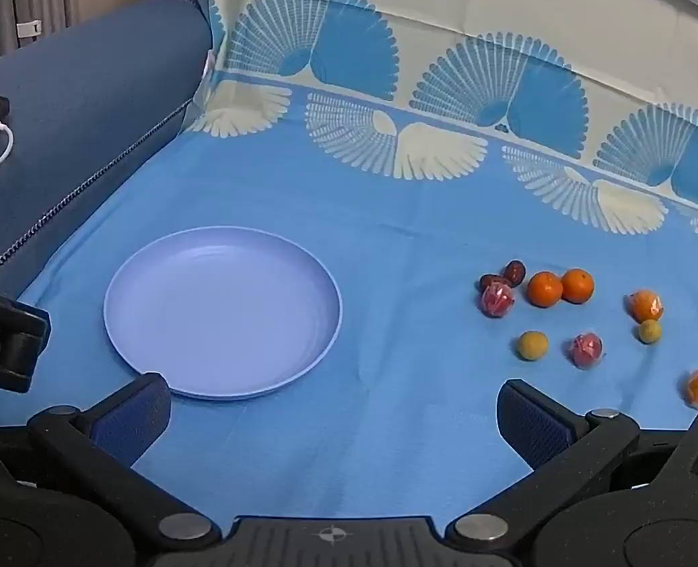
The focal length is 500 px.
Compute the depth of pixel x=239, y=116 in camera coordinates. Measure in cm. ~72.3 centimeters
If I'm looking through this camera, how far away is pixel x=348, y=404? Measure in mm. ~376 millimeters
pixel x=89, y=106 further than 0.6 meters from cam no
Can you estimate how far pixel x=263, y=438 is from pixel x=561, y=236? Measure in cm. ~43.8 centimeters
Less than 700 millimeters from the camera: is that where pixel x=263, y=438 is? yes
